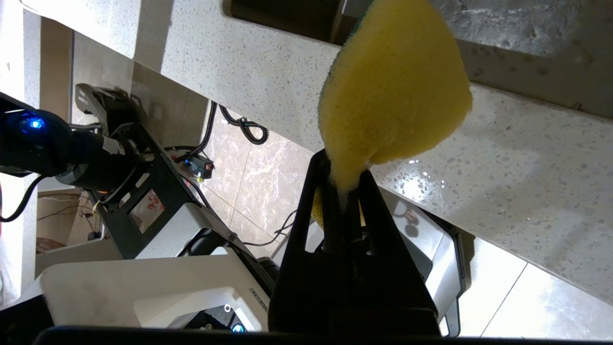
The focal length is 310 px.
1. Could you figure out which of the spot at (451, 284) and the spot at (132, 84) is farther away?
spot at (132, 84)
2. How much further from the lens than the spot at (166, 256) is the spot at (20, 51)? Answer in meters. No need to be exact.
0.41
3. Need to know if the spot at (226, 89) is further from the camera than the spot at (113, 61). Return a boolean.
False
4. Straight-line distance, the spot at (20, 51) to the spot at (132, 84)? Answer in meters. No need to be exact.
1.42
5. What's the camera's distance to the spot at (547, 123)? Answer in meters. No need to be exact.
0.20
